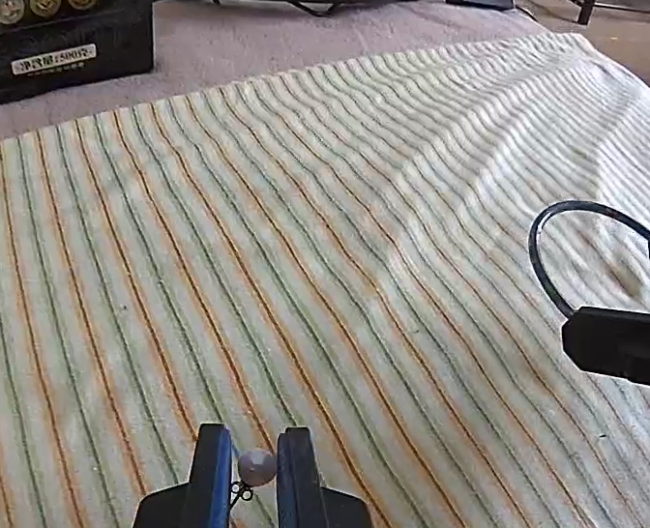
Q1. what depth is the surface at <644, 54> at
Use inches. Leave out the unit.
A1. 61

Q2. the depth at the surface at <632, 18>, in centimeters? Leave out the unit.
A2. 184

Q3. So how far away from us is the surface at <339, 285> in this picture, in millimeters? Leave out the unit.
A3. 208

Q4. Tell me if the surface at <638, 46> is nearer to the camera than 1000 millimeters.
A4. no

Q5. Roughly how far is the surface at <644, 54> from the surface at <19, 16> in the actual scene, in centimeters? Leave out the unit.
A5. 180

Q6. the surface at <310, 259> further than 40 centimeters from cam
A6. no

